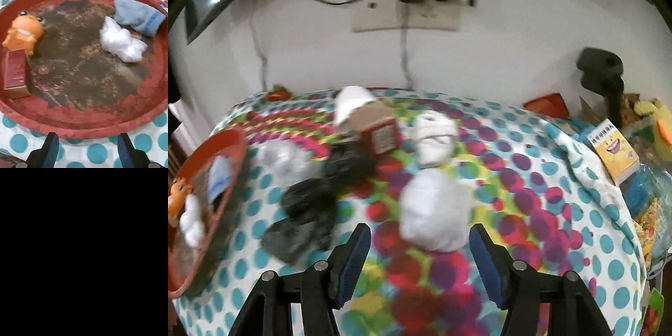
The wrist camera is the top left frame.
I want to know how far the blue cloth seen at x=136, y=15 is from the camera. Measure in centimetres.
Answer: 23.8cm
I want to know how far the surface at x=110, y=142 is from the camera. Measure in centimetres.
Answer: 17.4cm
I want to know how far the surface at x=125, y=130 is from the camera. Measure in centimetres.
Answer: 14.5cm
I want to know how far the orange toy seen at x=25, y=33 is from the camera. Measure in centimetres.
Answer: 19.9cm
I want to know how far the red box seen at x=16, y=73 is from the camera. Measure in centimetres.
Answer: 18.3cm
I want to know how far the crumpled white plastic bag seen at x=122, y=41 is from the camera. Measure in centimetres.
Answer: 20.4cm
